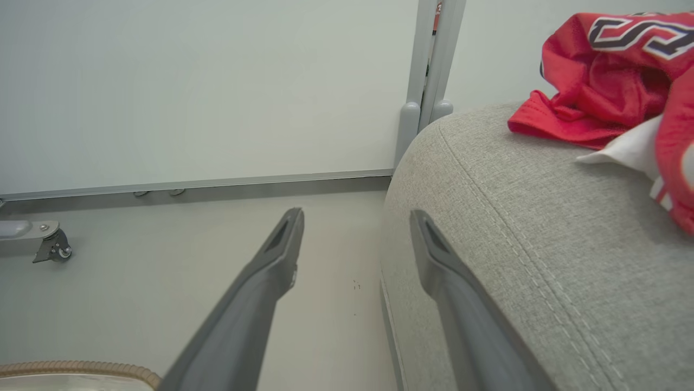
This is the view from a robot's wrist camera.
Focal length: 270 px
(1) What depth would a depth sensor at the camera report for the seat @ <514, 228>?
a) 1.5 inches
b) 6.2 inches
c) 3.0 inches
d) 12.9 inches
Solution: b
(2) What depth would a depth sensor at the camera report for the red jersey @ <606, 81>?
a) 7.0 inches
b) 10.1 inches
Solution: a
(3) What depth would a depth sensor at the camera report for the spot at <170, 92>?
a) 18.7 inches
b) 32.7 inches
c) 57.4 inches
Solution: a
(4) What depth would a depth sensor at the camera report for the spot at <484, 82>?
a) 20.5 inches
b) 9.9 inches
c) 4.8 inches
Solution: a
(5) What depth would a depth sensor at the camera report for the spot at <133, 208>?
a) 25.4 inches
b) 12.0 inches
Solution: a
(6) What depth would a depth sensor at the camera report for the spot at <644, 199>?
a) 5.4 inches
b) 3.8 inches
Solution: a
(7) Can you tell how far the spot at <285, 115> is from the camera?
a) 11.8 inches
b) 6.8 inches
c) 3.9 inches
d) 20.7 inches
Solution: d
